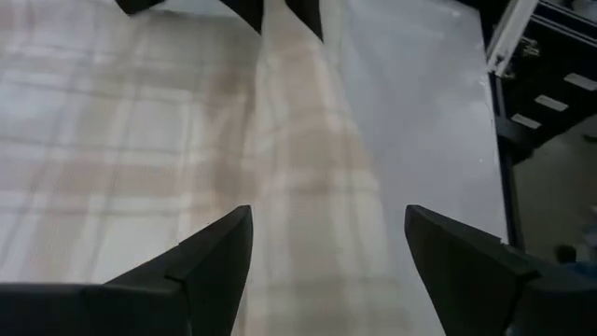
Estimate depth: the surface at (191, 27). Answer: The estimated depth of the surface at (191, 27) from the camera is 24.6 cm.
Which is closest to the camera between the plaid towel at pixel (140, 141) and the white table at pixel (420, 103)? Answer: Comparing the plaid towel at pixel (140, 141) with the white table at pixel (420, 103), the nearer to the camera is the plaid towel.
Let me know the depth of the surface at (388, 98). Answer: From the lens, the surface at (388, 98) is about 25.9 cm away.
Find the distance between the surface at (14, 103) and the camera. Answer: The surface at (14, 103) appears at a camera distance of 17.9 cm.
